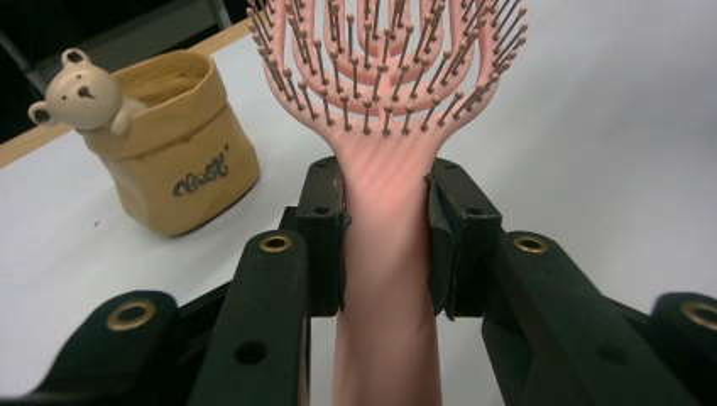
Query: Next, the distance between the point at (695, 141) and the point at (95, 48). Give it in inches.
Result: approx. 71.1 inches
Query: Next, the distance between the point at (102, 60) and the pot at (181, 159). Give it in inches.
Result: approx. 64.7 inches
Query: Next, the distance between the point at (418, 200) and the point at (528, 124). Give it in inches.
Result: approx. 7.1 inches
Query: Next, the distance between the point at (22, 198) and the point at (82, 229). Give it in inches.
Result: approx. 3.2 inches
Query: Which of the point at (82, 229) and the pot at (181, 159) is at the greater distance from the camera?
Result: the point at (82, 229)
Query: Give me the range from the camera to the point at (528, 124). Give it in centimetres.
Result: approx. 24.3 centimetres
